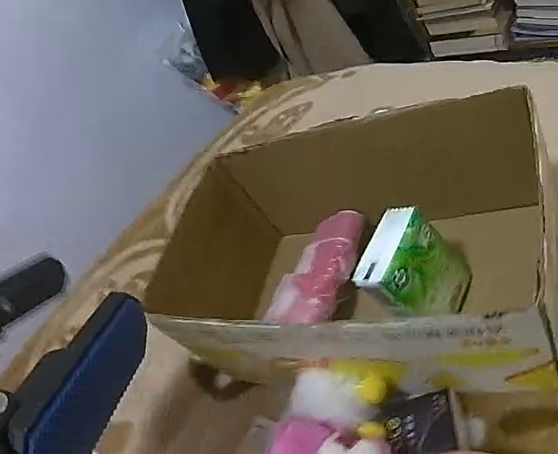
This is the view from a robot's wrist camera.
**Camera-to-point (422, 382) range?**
27.0 cm.

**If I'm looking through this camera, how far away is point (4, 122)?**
115.0 cm.

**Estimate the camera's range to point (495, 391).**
26.3 cm.

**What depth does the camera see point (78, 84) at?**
123.9 cm.

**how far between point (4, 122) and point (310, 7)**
86.6 cm.

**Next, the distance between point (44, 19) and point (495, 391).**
132.2 cm.

